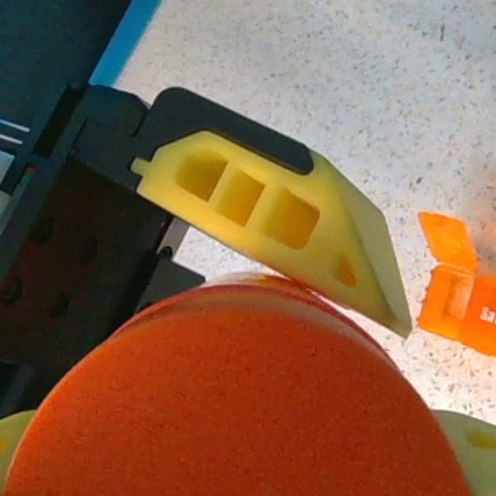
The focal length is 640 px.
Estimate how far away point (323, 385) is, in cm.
6.6
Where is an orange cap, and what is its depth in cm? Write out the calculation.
Location: (240, 449)
Opposite edges: (22, 442), (447, 442)
Size in the image = 447 − 22 = 425 px
True size ≈ 4.4 cm
Depth = focal length × true size / size in the image = 640 × 4.4 / 425 = 6.6 cm
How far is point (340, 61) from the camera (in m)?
0.486
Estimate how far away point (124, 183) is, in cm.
14.0
